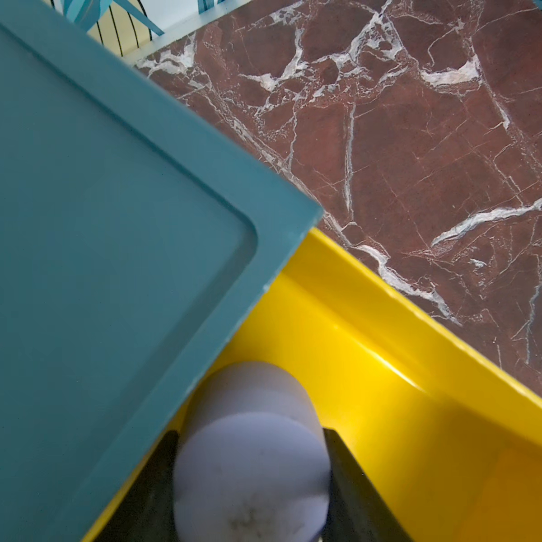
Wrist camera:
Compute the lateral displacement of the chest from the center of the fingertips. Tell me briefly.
Estimate: 0.060 m left.
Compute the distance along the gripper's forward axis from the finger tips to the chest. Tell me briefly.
Roughly 0.007 m ahead of the tips.
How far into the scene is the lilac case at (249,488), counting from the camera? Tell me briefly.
Close to 0.073 m.
